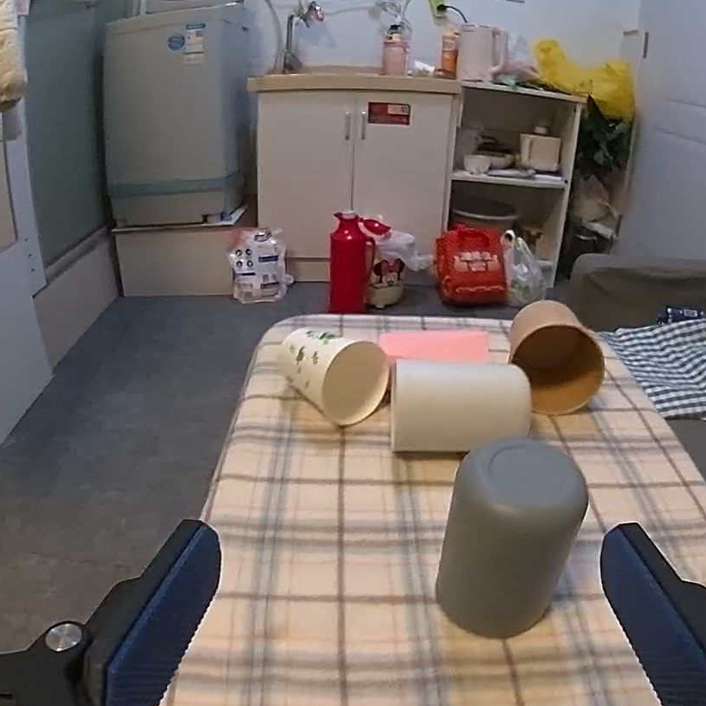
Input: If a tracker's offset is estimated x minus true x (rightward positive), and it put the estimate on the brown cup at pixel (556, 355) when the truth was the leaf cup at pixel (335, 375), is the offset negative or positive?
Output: positive
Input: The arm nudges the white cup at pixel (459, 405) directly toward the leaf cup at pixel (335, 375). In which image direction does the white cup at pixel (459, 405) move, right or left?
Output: left
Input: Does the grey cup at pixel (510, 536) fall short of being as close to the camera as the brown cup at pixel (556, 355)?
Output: no
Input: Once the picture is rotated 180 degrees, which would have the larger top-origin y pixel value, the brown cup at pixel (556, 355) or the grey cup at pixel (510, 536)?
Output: the brown cup
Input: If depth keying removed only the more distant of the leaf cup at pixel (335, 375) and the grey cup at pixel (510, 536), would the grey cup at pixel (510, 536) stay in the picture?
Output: yes
